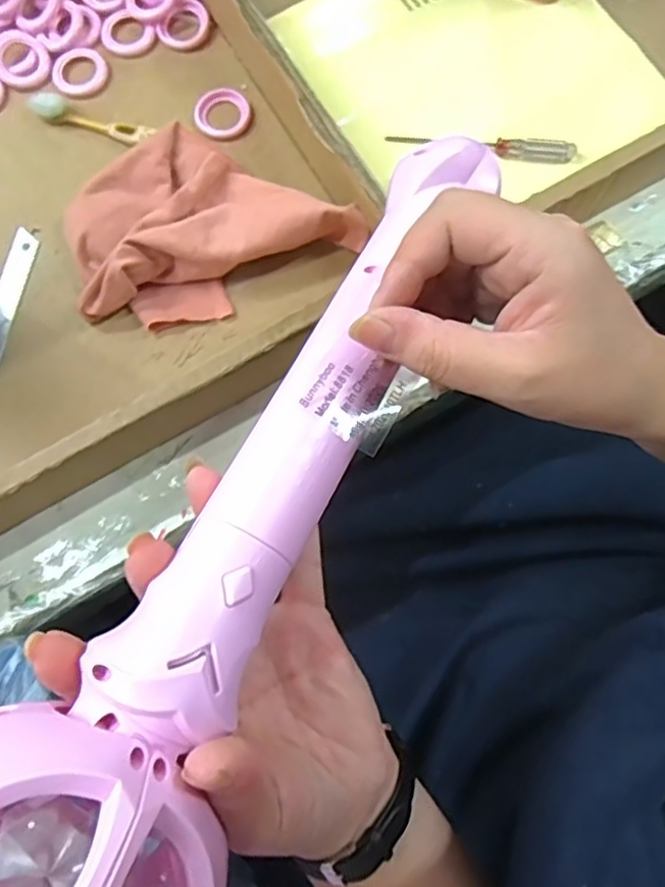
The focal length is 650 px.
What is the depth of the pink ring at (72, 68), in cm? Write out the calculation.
Edges: (51, 73), (109, 73)
True size parallel to the image plane ≈ 4.0 cm
Size in pixels = 109 - 51 = 58 px
Depth = focal length * true size / size in pixels = 650 * 4.0 / 58 = 44.8 cm
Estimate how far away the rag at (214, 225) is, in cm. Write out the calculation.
Edges: (64, 225), (366, 225)
True size parallel to the image plane ≈ 18.8 cm
Size in pixels = 366 - 64 = 302 px
Depth = focal length * true size / size in pixels = 650 * 18.8 / 302 = 40.5 cm
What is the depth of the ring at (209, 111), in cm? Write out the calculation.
Edges: (193, 114), (253, 114)
True size parallel to the image plane ≈ 4.1 cm
Size in pixels = 253 - 193 = 60 px
Depth = focal length * true size / size in pixels = 650 * 4.1 / 60 = 44.4 cm
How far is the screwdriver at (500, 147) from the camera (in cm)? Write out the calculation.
Edges: (386, 141), (577, 152)
True size parallel to the image plane ≈ 12.5 cm
Size in pixels = sqrt((577 - 386)^2 + (152 - 141)^2) = 191 px
Depth = focal length * true size / size in pixels = 650 * 12.5 / 191 = 42.5 cm
